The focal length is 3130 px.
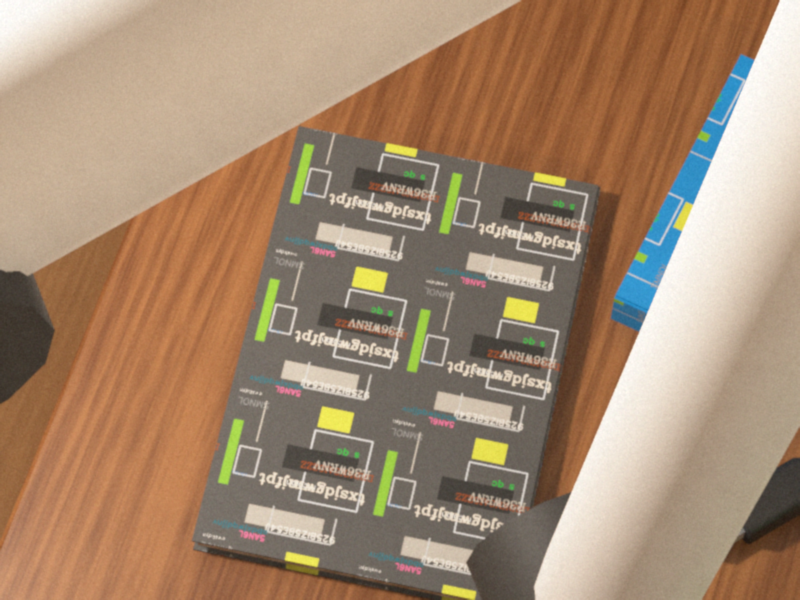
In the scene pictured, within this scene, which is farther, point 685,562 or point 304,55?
point 685,562

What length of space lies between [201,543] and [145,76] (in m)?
0.61

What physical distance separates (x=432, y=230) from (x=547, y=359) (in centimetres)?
6.9

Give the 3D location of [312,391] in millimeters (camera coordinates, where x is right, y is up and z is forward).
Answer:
(-33, -35, 1185)

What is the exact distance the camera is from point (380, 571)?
1.16 meters

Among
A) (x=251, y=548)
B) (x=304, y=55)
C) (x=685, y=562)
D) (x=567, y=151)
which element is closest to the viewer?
(x=304, y=55)

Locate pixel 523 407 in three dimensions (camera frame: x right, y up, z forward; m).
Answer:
(0.047, -0.041, 1.183)

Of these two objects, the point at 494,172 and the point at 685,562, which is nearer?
the point at 685,562

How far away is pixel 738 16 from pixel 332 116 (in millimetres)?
170

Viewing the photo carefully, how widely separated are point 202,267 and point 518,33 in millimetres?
162

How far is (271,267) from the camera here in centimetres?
120.5

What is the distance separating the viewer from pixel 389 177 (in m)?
1.22

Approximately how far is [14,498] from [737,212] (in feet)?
4.93

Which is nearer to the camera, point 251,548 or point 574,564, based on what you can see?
point 574,564

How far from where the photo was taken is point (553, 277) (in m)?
1.20

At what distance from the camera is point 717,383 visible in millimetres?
786

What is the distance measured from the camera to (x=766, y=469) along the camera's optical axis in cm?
84.3

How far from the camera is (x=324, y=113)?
1244 millimetres

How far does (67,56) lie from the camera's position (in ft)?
1.88

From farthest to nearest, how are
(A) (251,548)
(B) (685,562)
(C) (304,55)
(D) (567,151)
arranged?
1. (D) (567,151)
2. (A) (251,548)
3. (B) (685,562)
4. (C) (304,55)

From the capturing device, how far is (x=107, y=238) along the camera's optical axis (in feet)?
7.41

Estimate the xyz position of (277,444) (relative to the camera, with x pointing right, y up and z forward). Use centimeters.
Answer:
(-4.6, -5.4, 117.6)

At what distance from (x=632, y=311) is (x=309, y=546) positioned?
0.504ft
